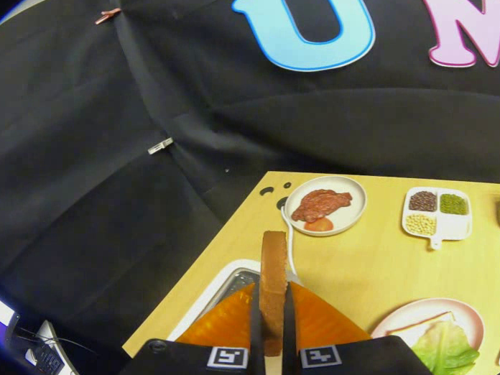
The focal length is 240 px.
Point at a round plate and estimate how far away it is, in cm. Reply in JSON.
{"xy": [341, 184], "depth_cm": 63.0}
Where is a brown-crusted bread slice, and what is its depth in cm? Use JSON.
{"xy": [274, 283], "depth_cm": 12.0}
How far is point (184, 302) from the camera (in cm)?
45.7
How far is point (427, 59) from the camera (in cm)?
37.2
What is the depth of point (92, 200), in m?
0.604
